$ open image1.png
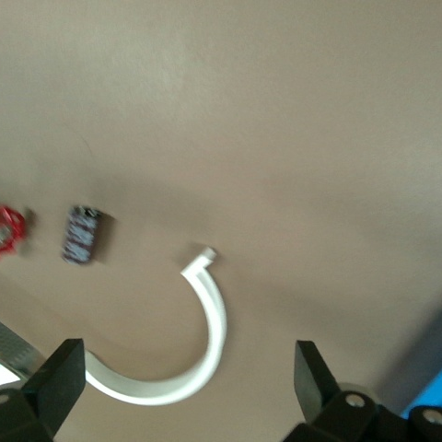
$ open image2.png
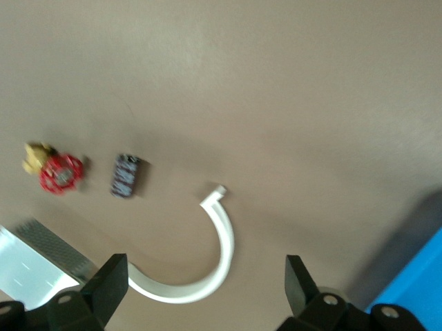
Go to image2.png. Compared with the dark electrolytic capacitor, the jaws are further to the right in the image.
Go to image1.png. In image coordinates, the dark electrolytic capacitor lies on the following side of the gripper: left.
